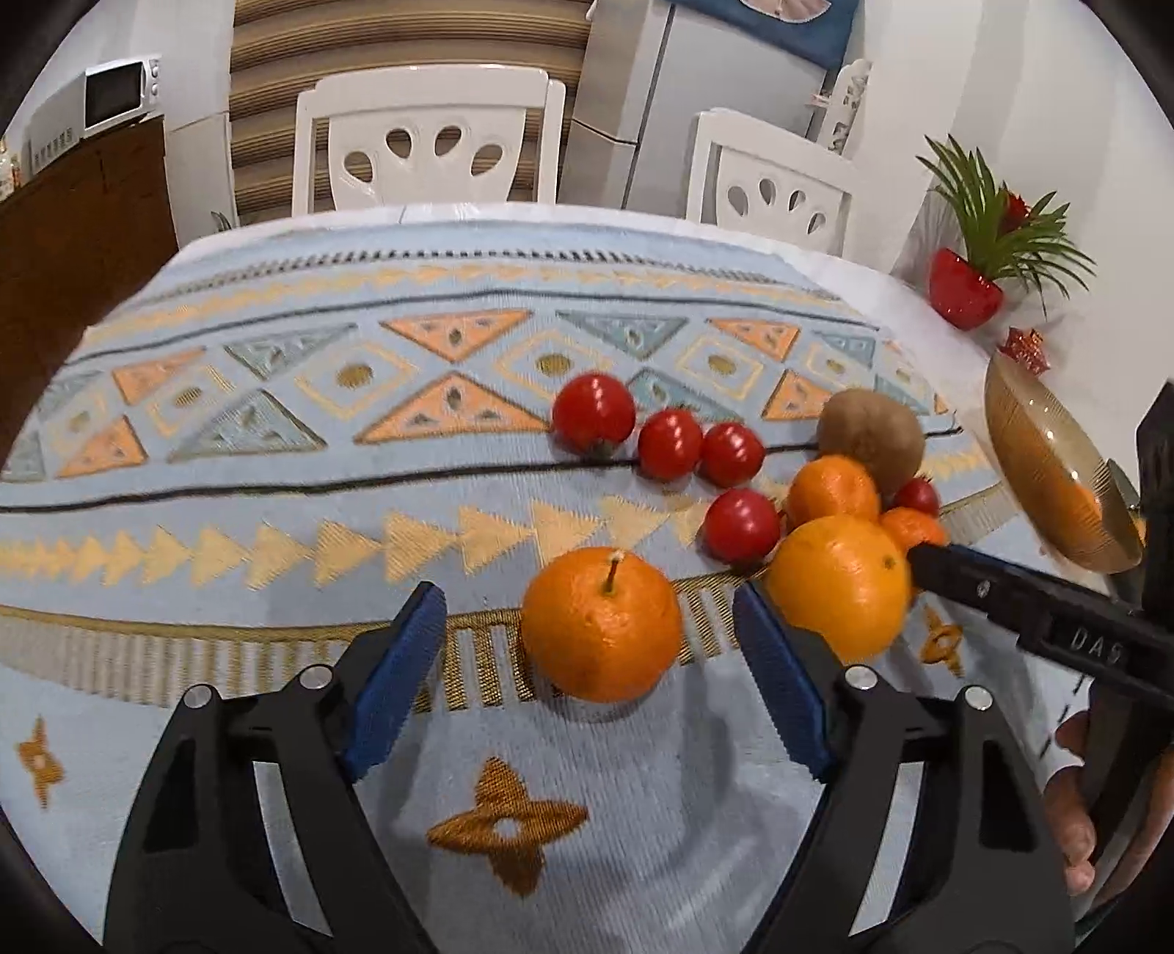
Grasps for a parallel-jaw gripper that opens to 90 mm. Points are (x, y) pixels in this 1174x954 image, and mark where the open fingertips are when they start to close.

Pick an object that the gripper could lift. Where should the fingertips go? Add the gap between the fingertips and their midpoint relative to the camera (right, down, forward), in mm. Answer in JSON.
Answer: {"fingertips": [[497, 579], [688, 694]], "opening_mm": 68, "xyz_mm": [1, 50, 129]}

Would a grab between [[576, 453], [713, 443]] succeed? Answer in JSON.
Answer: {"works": false, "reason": "too_narrow"}

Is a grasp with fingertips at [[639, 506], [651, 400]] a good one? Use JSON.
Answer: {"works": true}

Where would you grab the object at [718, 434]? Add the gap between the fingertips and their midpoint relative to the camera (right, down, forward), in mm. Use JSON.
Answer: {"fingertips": [[641, 397], [658, 511]], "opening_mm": 63, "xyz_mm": [26, -9, 187]}

